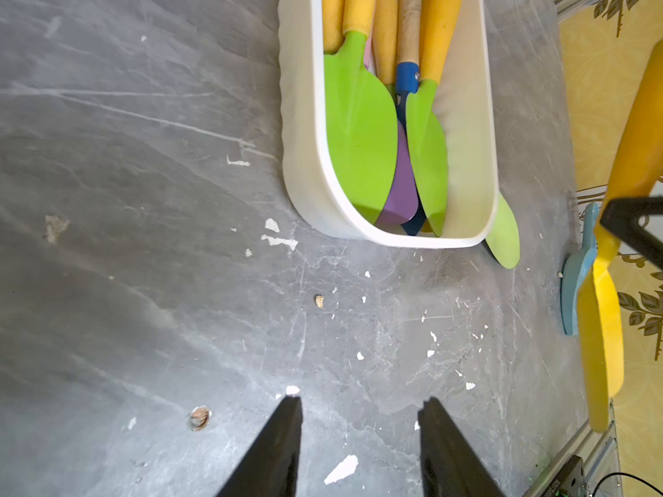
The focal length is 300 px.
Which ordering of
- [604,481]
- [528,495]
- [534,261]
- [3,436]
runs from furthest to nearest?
[604,481] → [534,261] → [528,495] → [3,436]

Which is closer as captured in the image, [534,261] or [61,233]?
[61,233]

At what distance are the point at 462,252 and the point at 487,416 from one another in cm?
16.2

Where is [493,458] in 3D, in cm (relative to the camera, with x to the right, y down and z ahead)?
(17.0, 20.5, 30.5)

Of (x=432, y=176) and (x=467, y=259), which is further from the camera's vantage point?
(x=467, y=259)

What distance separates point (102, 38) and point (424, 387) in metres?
0.30

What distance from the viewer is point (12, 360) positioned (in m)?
0.13

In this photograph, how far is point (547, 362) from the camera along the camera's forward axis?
15.62 inches

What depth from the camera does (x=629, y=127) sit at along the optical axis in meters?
0.15

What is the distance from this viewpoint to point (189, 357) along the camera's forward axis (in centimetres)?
15.9

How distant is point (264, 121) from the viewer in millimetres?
191

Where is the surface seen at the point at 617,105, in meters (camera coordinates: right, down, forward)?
(0.544, -0.254, 0.527)

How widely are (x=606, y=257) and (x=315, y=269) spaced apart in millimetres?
180

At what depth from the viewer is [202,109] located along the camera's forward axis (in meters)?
0.17

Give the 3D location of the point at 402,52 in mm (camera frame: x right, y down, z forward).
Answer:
(55, -141, 225)

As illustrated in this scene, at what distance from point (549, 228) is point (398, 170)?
38.2 cm

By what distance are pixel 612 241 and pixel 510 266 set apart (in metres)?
0.19

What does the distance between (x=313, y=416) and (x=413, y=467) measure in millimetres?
111

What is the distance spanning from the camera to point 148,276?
152 mm

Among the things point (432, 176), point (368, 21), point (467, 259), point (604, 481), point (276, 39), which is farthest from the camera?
point (604, 481)

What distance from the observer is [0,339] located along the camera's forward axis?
0.12 meters

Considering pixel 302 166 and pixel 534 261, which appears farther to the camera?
pixel 534 261

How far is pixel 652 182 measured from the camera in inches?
5.92
